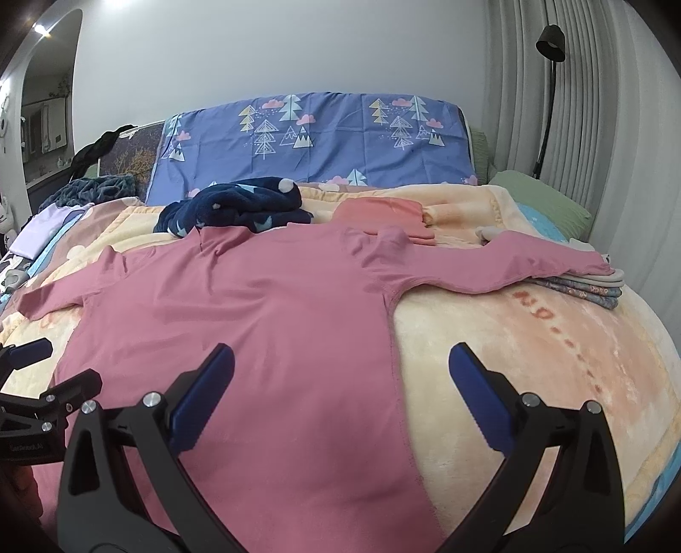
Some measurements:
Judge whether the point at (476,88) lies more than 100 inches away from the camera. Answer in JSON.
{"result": false}
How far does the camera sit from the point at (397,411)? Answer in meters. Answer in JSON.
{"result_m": 0.163}
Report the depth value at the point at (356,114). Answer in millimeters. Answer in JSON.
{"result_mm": 1027}
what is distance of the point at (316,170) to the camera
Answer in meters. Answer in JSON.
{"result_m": 1.025}
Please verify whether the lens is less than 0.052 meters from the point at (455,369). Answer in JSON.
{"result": false}
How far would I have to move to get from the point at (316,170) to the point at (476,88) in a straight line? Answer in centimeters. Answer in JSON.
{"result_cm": 116.6}
